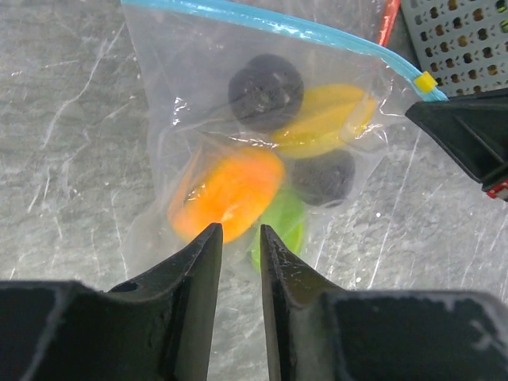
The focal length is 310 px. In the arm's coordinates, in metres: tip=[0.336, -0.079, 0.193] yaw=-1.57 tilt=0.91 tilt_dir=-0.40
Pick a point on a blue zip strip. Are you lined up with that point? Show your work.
Blue zip strip: pixel (339, 37)
Going straight down, the gripper lands at: (178, 203)
Gap right in the picture ≈ 0.102 m
Gap up in the picture ≈ 0.135 m
Picture right, in the arm's axes = (cos(yaw), sin(yaw)) = (cos(-1.57), sin(-1.57)) = (0.001, -1.000)
Picture up, in the arm's axes = (-sin(yaw), cos(yaw)) = (1.000, 0.001)
Move = gap right × picture right + gap up × picture up = 0.102 × (0.001, -1.000) + 0.135 × (1.000, 0.001) = (0.135, -0.102) m
Goal = tip + move = (0.336, -0.079) + (0.135, -0.102) = (0.471, -0.181) m
Length of the move = √(0.135² + (-0.102)²) = 0.169 m
Lined up (within 0.02 m)? 0.169 ≥ 0.02, so no
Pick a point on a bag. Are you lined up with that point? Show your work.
Bag: pixel (274, 106)
Going straight down, the gripper lands at: (178, 203)
Gap right in the picture ≈ 0.098 m
Gap up in the picture ≈ 0.101 m
Picture right, in the arm's axes = (cos(yaw), sin(yaw)) = (cos(-1.57), sin(-1.57)) = (0.001, -1.000)
Picture up, in the arm's axes = (-sin(yaw), cos(yaw)) = (1.000, 0.001)
Move = gap right × picture right + gap up × picture up = 0.098 × (0.001, -1.000) + 0.101 × (1.000, 0.001) = (0.101, -0.098) m
Goal = tip + move = (0.336, -0.079) + (0.101, -0.098) = (0.437, -0.177) m
Length of the move = √(0.101² + (-0.098)²) = 0.141 m
Lined up (within 0.02 m)? 0.141 ≥ 0.02, so no
